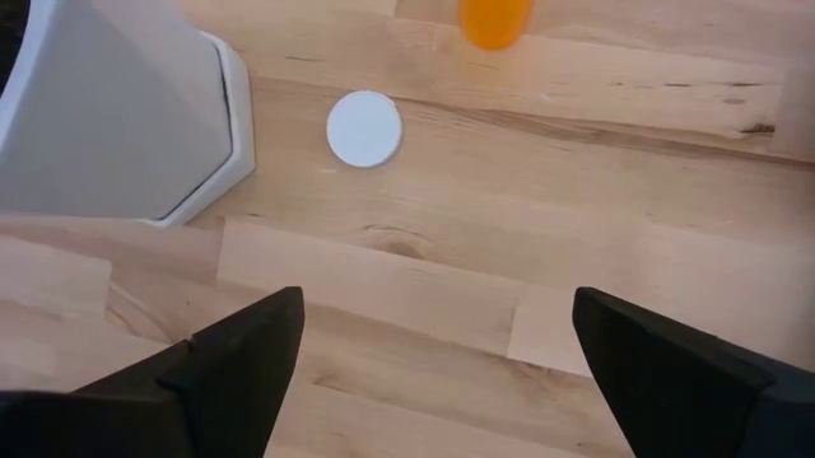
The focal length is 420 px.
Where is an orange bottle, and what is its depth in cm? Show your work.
Pixel: (481, 19)
Opposite edges: (462, 24), (525, 24)
Span in the image = 525 - 462 = 63 px
True span ~ 3.4 cm
Distance = focal length * true span / span in the image = 420 * 3.4 / 63 = 22.7 cm
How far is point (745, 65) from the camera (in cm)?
21.8
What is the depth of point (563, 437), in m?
0.240
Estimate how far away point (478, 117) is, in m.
0.241
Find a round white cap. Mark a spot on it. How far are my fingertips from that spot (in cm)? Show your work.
Where the fingertips would meet: at (445, 302), depth ~ 10.9 cm
Round white cap: at (363, 129), depth ~ 24.9 cm
Forward = object depth - fingertip depth = 24.9 - 10.9 = 14.0 cm
Right of the fingertips ~ -3.5 cm
Down from the fingertips ~ -8.0 cm
Total distance = sqrt(forward**2 + right**2 + down**2) = sqrt(14.0**2 + (-3.5)**2 + (-8.0)**2) = 16.5 cm
